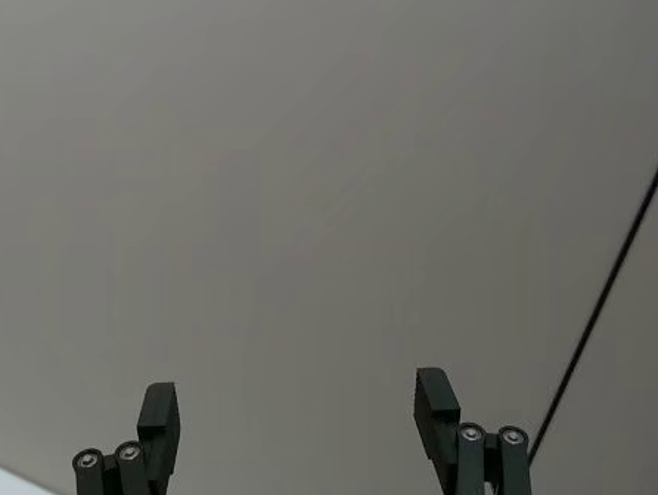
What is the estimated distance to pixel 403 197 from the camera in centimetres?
34.8

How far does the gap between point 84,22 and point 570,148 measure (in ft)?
1.004

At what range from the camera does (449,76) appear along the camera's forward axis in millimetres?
314

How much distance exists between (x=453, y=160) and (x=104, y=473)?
0.832 feet

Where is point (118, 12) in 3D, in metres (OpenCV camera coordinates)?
(-0.134, -0.150, 0.354)

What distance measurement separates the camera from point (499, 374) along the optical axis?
1.227 feet

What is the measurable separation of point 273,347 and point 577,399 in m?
0.196

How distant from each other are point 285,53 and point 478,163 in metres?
0.127

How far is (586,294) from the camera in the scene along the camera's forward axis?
34.0cm

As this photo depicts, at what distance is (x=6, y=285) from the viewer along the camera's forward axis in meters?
0.469

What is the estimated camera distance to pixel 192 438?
0.471 meters

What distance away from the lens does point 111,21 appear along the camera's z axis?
14.11 inches

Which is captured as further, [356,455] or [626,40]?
[356,455]

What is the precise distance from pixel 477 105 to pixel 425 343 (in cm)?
15.3

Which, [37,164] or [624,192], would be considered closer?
[624,192]

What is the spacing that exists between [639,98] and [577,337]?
0.454ft

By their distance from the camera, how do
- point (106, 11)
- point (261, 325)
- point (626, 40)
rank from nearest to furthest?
point (626, 40)
point (106, 11)
point (261, 325)

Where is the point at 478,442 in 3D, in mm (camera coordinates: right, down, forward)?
(36, 47, 146)

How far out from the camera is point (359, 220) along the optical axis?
362 millimetres

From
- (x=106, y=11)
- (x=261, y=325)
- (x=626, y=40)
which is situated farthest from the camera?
(x=261, y=325)

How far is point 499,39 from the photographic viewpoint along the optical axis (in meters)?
0.301

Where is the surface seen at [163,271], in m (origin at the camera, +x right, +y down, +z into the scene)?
(-0.122, 0.017, 0.419)

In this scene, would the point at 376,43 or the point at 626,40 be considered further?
the point at 376,43
